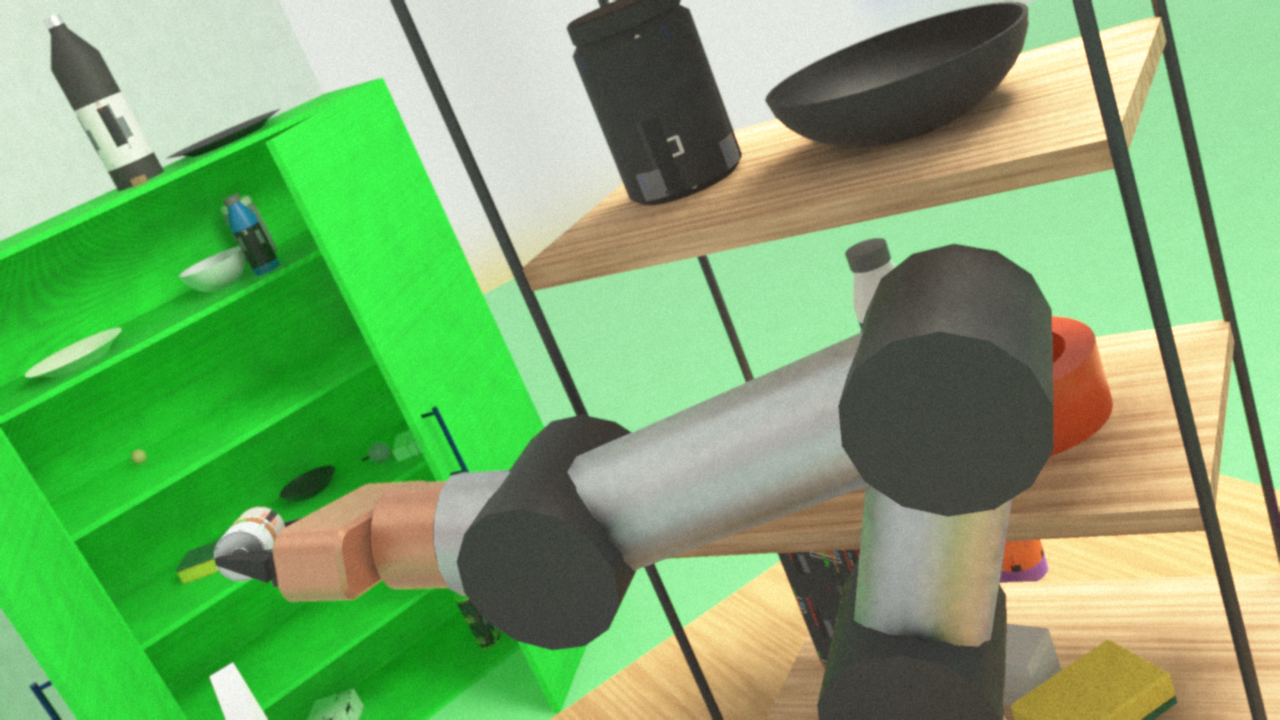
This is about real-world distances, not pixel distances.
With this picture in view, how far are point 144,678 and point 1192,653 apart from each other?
5.785ft

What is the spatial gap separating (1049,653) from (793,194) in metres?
0.414

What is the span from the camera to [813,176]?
0.723 meters

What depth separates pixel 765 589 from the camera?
46.19 inches

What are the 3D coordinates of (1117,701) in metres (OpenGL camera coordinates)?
(0.322, -0.230, -0.815)

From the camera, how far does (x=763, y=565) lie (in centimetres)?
251.4

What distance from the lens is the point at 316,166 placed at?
2.008 metres

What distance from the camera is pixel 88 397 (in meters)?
2.312

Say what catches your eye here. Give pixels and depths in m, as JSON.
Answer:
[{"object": "battery", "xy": [249, 536], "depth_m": 0.766}]

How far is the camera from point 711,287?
995 millimetres

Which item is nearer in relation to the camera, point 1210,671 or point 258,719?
point 1210,671

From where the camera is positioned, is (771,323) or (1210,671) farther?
(771,323)

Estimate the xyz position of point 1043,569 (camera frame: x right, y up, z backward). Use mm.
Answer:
(344, -178, -1030)

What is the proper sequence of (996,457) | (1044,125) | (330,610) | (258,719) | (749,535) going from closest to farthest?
(996,457) < (1044,125) < (749,535) < (258,719) < (330,610)

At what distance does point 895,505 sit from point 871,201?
16.6 cm

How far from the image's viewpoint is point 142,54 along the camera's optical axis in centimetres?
412.9

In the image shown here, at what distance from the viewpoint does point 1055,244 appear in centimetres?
344.9

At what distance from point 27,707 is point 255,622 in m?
0.766
